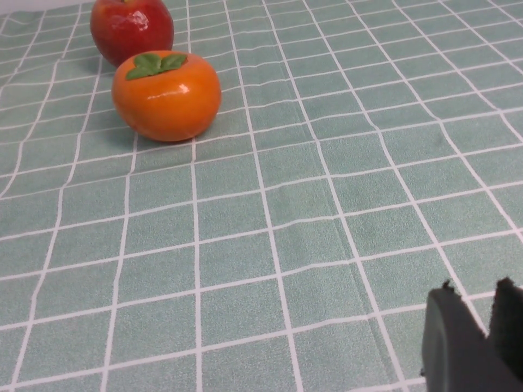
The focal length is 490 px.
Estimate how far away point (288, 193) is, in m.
0.34
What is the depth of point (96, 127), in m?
0.44
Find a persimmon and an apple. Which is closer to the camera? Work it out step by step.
Persimmon: at (166, 95), depth: about 36.5 cm
Apple: at (131, 28), depth: about 46.2 cm
Comparison: 36.5 < 46.2
Closer: persimmon
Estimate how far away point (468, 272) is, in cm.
27.6
